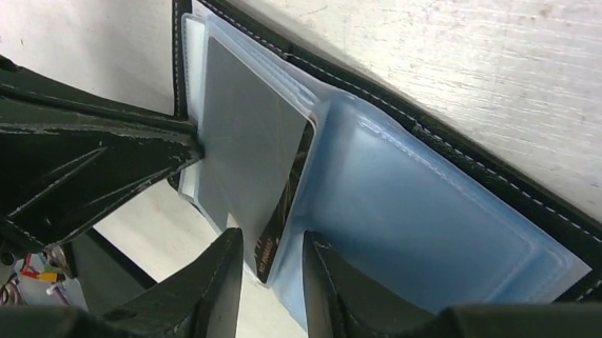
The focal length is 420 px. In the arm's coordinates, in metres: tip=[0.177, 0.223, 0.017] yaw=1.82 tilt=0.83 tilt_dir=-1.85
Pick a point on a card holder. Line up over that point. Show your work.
Card holder: pixel (405, 195)
Where the gripper would land: (275, 236)
Offset right in the image ~ 0.044 m
Offset up in the image ~ 0.032 m
Image right, in the arm's axes = (cos(yaw), sin(yaw)) = (cos(1.82), sin(1.82)) = (-0.247, 0.969)
Image up, in the arm's axes = (-sin(yaw), cos(yaw)) = (-0.969, -0.247)
Move = offset right * image right + offset up * image up = 0.044 * (-0.247, 0.969) + 0.032 * (-0.969, -0.247) = (-0.042, 0.035) m
Target = tip + move = (0.177, 0.223) + (-0.042, 0.035) = (0.135, 0.258) m
Length of the move = sqrt((-0.042)**2 + 0.035**2) = 0.055 m
Lined up before moving (within 0.02 m)? 0.055 >= 0.02, so no
